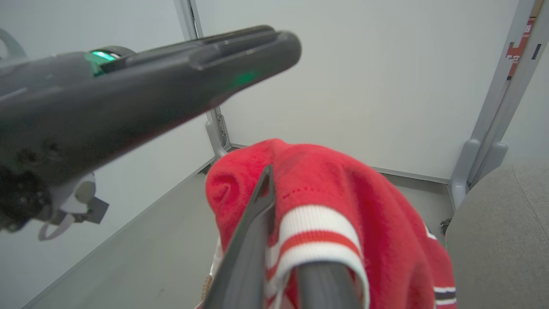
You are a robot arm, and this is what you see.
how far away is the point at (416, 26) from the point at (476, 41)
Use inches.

roughly 5.7 inches

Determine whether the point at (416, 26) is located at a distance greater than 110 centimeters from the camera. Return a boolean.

false

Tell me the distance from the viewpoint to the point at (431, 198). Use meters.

roughly 0.713 meters

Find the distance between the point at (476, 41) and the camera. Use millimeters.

roughly 491 millimeters

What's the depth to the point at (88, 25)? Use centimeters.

roughly 50.5 centimeters

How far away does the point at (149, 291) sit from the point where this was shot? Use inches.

roughly 21.9 inches

